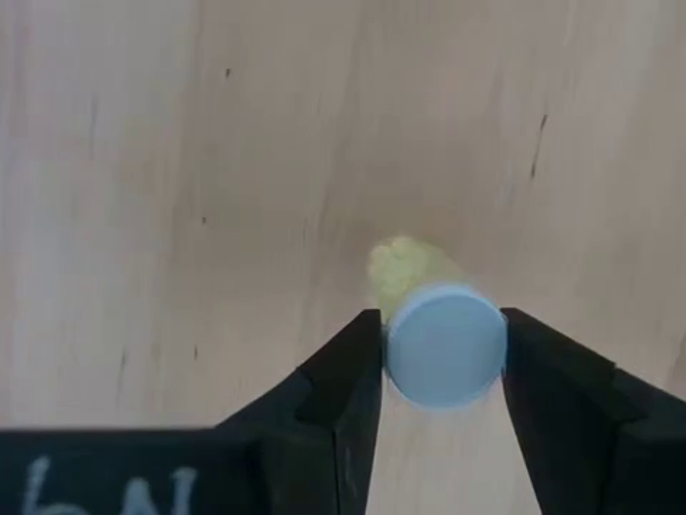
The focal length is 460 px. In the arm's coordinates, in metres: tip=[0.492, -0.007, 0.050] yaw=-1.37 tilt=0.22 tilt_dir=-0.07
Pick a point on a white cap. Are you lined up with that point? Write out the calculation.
White cap: pixel (440, 344)
Spot straight below the gripper: (443, 333)
Gap right in the image ≈ -0.003 m
Gap up in the image ≈ 0.004 m
Image right, in the arm's axes = (cos(yaw), sin(yaw)) = (cos(-1.37), sin(-1.37)) = (0.199, -0.980)
Image up, in the arm's axes = (-sin(yaw), cos(yaw)) = (0.980, 0.199)
Move = gap right × image right + gap up × image up = -0.003 × (0.199, -0.980) + 0.004 × (0.980, 0.199) = (0.003, 0.004) m
Goal = tip + move = (0.492, -0.007) + (0.003, 0.004) = (0.495, -0.003) m
Distance to move = √(0.003² + 0.004²) = 0.005 m
Lined up (within 0.02 m)? 0.005 < 0.02, so yes
